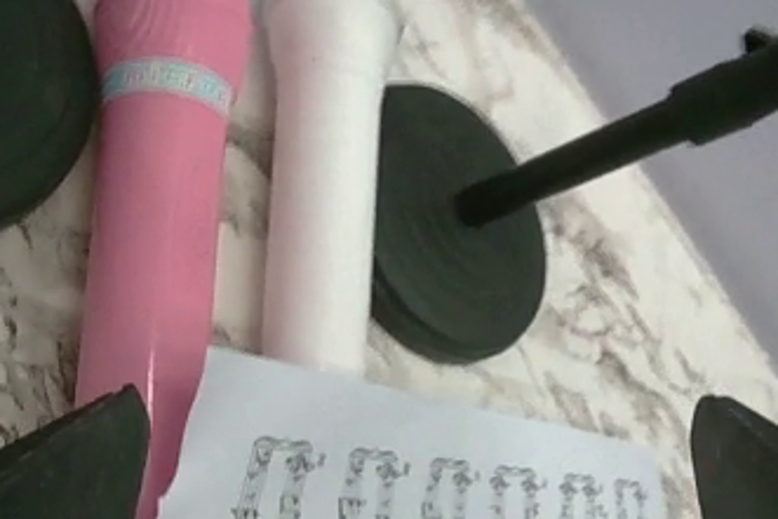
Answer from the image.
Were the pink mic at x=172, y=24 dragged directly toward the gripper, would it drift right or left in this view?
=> right
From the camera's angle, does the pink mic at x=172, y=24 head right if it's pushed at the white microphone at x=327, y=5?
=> yes
